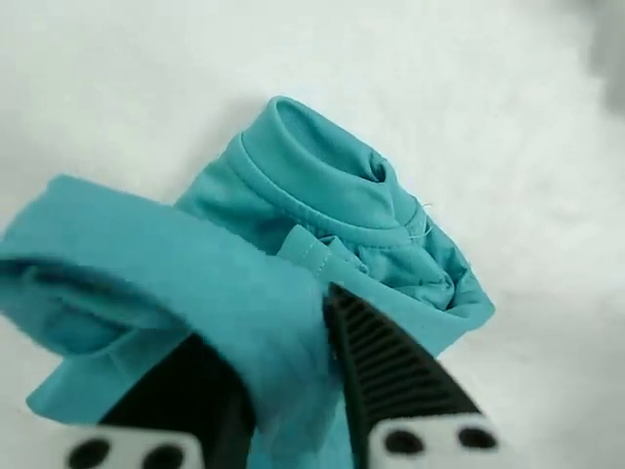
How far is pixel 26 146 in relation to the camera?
0.665 feet

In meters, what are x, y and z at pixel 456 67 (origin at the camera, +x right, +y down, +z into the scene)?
(0.060, -0.069, 0.184)

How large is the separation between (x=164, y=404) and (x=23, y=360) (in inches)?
7.42

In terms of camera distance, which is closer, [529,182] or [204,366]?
[204,366]

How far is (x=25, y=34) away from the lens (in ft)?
0.628

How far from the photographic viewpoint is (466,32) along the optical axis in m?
0.181

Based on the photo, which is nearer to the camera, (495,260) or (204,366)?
(204,366)

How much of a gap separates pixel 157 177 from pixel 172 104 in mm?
33

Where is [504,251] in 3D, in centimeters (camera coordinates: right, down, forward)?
(8.7, 0.8, 20.1)

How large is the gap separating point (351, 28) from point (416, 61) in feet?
0.099

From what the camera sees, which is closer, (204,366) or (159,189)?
(204,366)

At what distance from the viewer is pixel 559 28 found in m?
0.178

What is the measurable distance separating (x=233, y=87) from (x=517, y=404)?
0.200 m

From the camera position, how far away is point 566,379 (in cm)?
21.3

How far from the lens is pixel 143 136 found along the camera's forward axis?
0.653 feet

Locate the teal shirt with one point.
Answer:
(322, 187)

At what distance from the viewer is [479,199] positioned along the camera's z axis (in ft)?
0.643

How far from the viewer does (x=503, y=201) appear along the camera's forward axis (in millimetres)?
195
